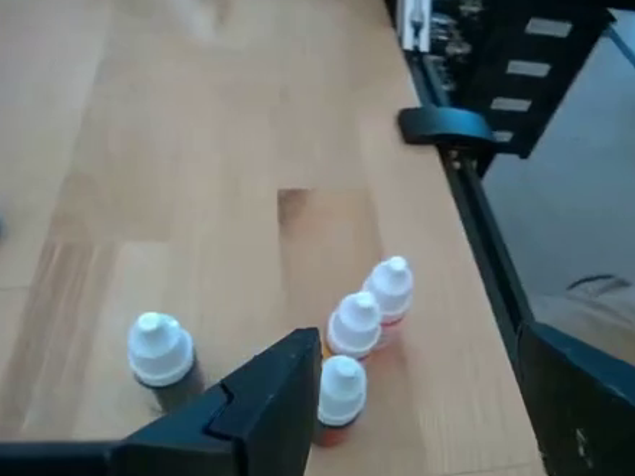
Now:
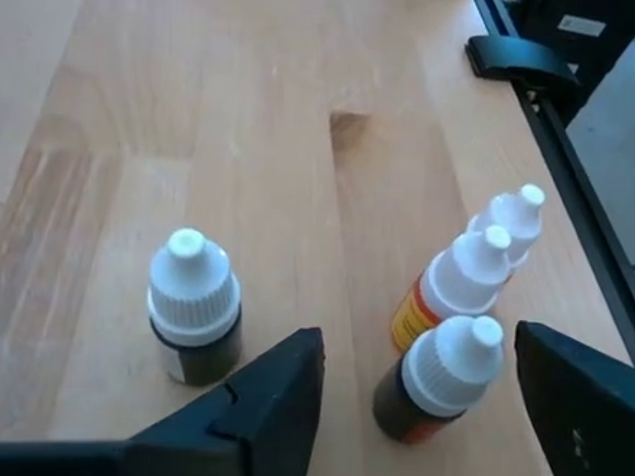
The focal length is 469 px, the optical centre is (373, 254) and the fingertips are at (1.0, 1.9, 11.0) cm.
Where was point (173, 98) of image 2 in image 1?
[154, 191]
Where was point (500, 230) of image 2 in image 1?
[367, 294]
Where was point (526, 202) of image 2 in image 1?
[392, 271]
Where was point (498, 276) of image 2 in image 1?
[370, 325]
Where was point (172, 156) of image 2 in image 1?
[153, 239]
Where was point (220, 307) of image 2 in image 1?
[177, 359]
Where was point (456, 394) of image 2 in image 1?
[337, 409]
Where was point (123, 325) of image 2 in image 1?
[118, 371]
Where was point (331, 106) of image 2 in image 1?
[279, 184]
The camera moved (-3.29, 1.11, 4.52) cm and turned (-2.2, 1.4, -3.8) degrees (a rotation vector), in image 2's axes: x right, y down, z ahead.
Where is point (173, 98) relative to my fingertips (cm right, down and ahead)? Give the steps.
Same point in image 1: (154, 191)
Lens distortion: small
Without the rotation = (154, 191) rotated by (2.2, -1.4, 3.8) degrees = (144, 157)
Parallax in y = 157 - 98 = 59 px
Pixels from centre = 157 - 254 = -97 px
Depth = (focal length * move down - pixels from centre * move ahead) / parallax = (469 * 1.11 - (-97) * 4.52) / 59 = (520.59 - (-438.44)) / 59 = 959.03 / 59 = 16.3 cm
Right of the camera = (x - centre x) * depth / focal length = (173 - 373) * 16.3 / 469 = -7.0 cm
Down from the camera = (y - centre y) * depth / focal length = (98 - 254) * 16.3 / 469 = -5.4 cm
From the fingertips = (right, down, depth) - fingertips = (-7.0, -5.4, 16.3) - (1.0, 1.9, 11.0) = (-8.0, -7.3, 5.3) cm
Would closing now pinch that exact spot? no
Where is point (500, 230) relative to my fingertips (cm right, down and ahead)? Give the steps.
Same point in image 1: (367, 294)
Lens distortion: small
Without the rotation = (367, 294) rotated by (2.2, -1.4, 3.8) degrees = (354, 275)
Parallax in x = 354 - 500 = -146 px
Pixels from centre = 354 - 373 = -19 px
Depth = (focal length * move right - pixels from centre * move ahead) / parallax = (469 * (-3.29) - (-19) * 4.52) / (-146) = (-1543.01 - (-85.88)) / (-146) = -1457.13 / (-146) = 10.0 cm
Right of the camera = (x - centre x) * depth / focal length = (500 - 373) * 10.0 / 469 = 2.7 cm
Down from the camera = (y - centre y) * depth / focal length = (230 - 254) * 10.0 / 469 = -0.5 cm
From the fingertips = (right, down, depth) - fingertips = (2.7, -0.5, 10.0) - (1.0, 1.9, 11.0) = (1.7, -2.4, -1.0) cm
Would closing now pinch that exact spot? no
